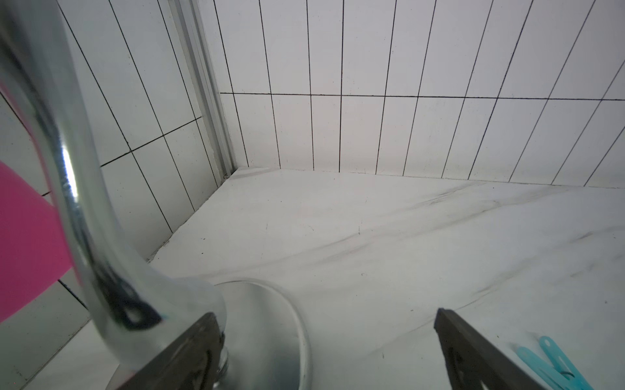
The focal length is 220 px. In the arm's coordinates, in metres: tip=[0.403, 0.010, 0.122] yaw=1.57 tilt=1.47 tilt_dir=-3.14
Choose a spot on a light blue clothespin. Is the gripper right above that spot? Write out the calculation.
Light blue clothespin: at (563, 377)
Spot straight below the gripper: below the picture
Offset right in the picture ≈ 0.184 m
Offset up in the picture ≈ 0.017 m
Picture right, in the arm's axes = (cos(yaw), sin(yaw)) = (cos(1.57), sin(1.57)) = (0.001, 1.000)
Picture up, in the arm's axes = (-sin(yaw), cos(yaw)) = (-1.000, 0.001)
Move = offset right × picture right + offset up × picture up = 0.184 × (0.001, 1.000) + 0.017 × (-1.000, 0.001) = (-0.017, 0.184) m
New position = tip + move = (0.403, 0.010) + (-0.017, 0.184) = (0.386, 0.194) m
Length of the move = √((-0.017)² + 0.184²) = 0.185 m
Lined up (within 0.02 m)? 0.185 ≥ 0.02, so no
